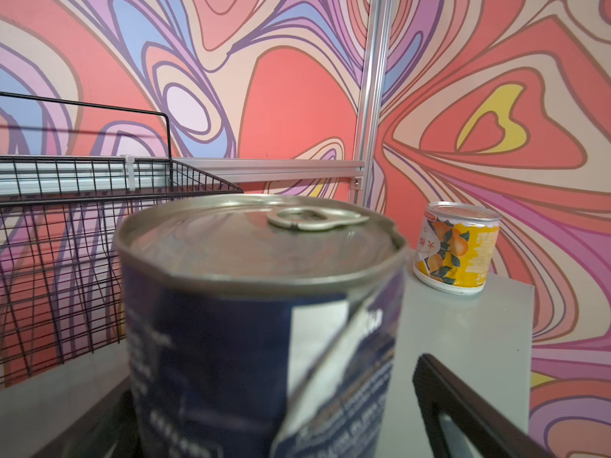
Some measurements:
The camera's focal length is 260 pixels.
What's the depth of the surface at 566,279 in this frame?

394 millimetres

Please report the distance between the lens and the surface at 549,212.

394 millimetres

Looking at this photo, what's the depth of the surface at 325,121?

502 millimetres

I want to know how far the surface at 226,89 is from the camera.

356 millimetres

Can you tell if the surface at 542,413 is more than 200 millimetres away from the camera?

Yes

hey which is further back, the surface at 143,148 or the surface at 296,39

The surface at 296,39

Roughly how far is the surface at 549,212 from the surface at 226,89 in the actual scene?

496 millimetres

